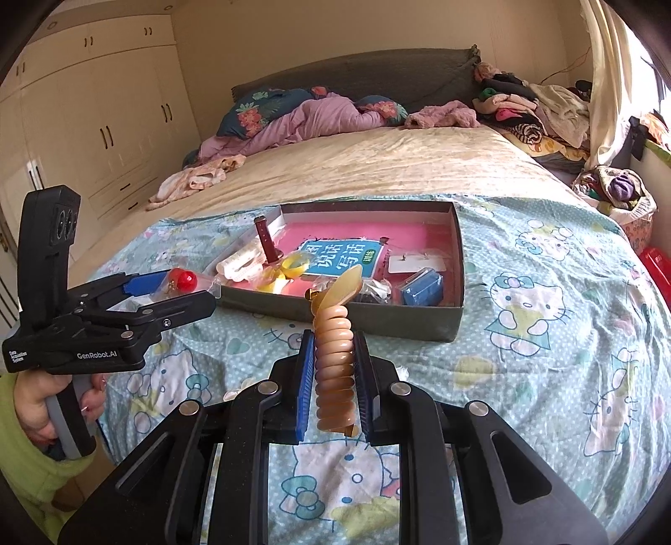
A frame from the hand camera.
Find the depth of the spot at 502,121.
a: 445.0 cm
b: 107.5 cm
c: 905.3 cm
d: 218.8 cm
b
Estimate the camera's range to the spot at 315,226.
a: 25.0 cm
b: 42.5 cm
b
Check whether the spot at 293,387 lies at a greater depth than the spot at 495,120.
a: Yes
b: No
b
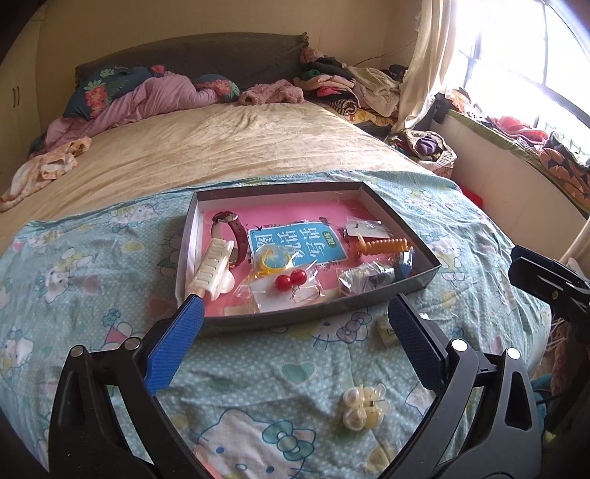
Find the depth of the spot at 171,188.
a: 80.2 cm
b: 39.2 cm
b
Estimate the camera's range to the spot at 245,138.
a: 38.3 cm
b: 64.7 cm
b
Check whether the spot at 141,256 lies at a greater depth than the spot at 164,227.
a: No
b: Yes
a
